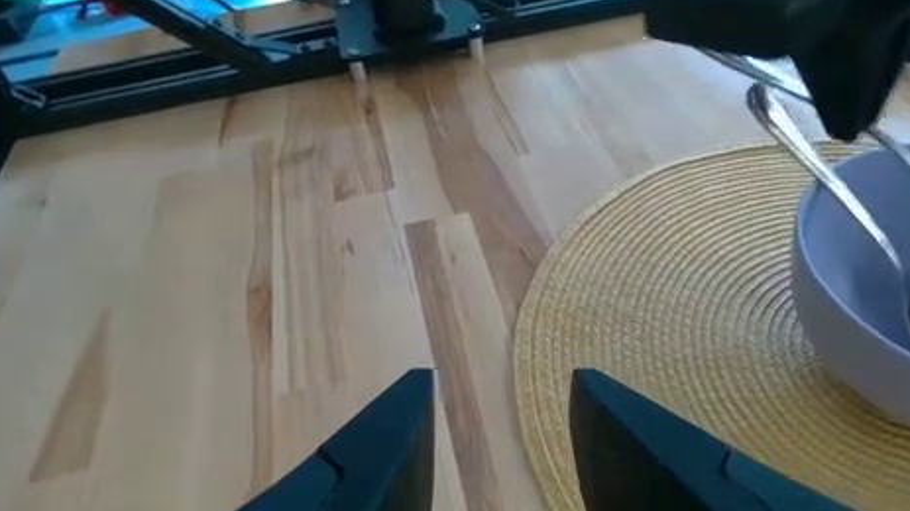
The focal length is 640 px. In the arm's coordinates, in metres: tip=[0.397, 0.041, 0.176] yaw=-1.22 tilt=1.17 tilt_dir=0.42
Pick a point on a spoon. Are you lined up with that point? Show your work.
Spoon: at (861, 225)
Spot straight below the gripper: below the picture
Offset right in the picture ≈ 0.157 m
Offset up in the picture ≈ 0.159 m
Picture right, in the arm's axes = (cos(yaw), sin(yaw)) = (cos(-1.22), sin(-1.22)) = (0.344, -0.939)
Picture up, in the arm's axes = (-sin(yaw), cos(yaw)) = (0.939, 0.344)
Move = offset right × picture right + offset up × picture up = 0.157 × (0.344, -0.939) + 0.159 × (0.939, 0.344) = (0.203, -0.093) m
Target = tip + move = (0.397, 0.041) + (0.203, -0.093) = (0.600, -0.052) m
Length of the move = √(0.203² + (-0.093)²) = 0.223 m
Lined up (within 0.02 m)? 0.223 ≥ 0.02, so no
